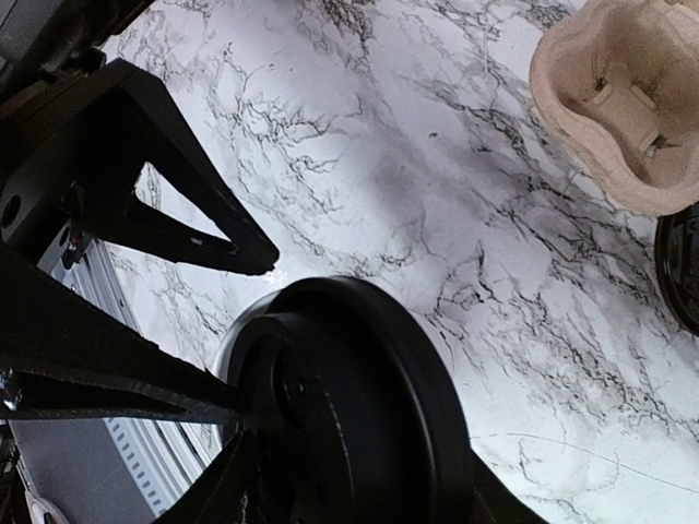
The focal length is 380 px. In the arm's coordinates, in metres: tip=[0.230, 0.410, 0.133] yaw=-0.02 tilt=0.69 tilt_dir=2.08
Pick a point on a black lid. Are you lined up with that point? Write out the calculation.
Black lid: at (350, 404)
Going straight down, the gripper lands at: (344, 449)
Offset right in the image ≈ 0.012 m
Offset up in the image ≈ 0.020 m
Image right, in the arm's axes = (cos(yaw), sin(yaw)) = (cos(-0.02), sin(-0.02)) = (1.000, -0.020)
Image up, in the arm's axes = (-sin(yaw), cos(yaw)) = (0.020, 1.000)
Move = offset right × image right + offset up × image up = 0.012 × (1.000, -0.020) + 0.020 × (0.020, 1.000) = (0.012, 0.020) m
New position = tip + move = (0.230, 0.410) + (0.012, 0.020) = (0.242, 0.430) m
Distance to move = √(0.012² + 0.020²) = 0.023 m
Lined up (within 0.02 m)? 0.023 ≥ 0.02, so no
